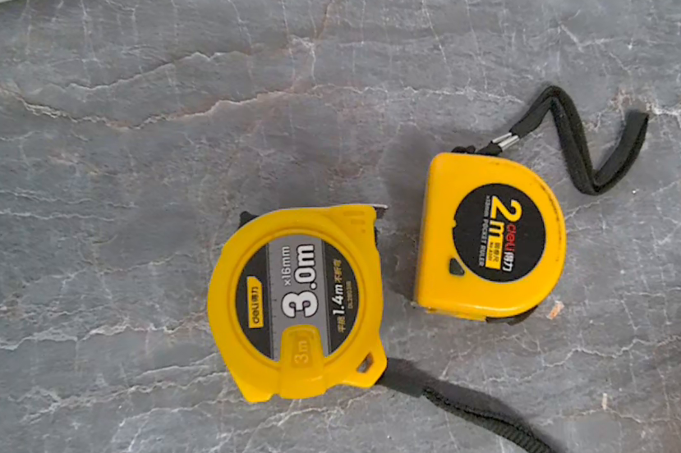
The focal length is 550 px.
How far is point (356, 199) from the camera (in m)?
0.22
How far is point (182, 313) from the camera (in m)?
0.20
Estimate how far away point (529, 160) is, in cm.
23.9
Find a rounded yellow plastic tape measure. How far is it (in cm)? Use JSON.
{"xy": [298, 279], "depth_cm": 18.2}
